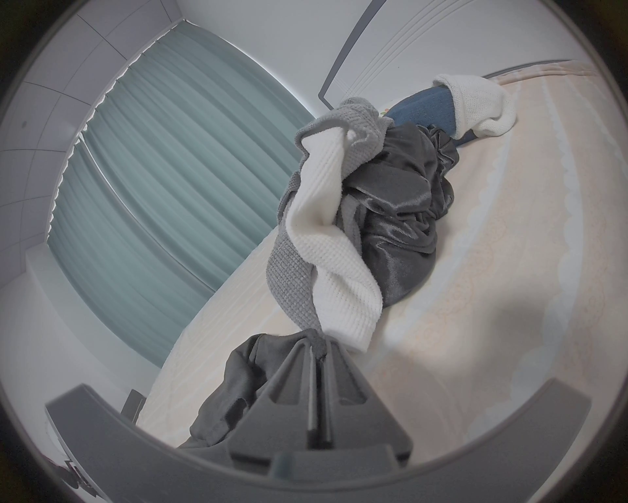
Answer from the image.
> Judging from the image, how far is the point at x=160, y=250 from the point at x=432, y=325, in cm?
183.9 centimetres
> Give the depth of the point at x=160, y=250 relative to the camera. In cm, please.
121.1 centimetres
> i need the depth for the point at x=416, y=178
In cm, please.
9.2 centimetres
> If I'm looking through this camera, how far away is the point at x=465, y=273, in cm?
8.6 centimetres
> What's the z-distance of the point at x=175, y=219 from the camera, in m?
1.190 metres
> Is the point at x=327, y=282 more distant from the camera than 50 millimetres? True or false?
True
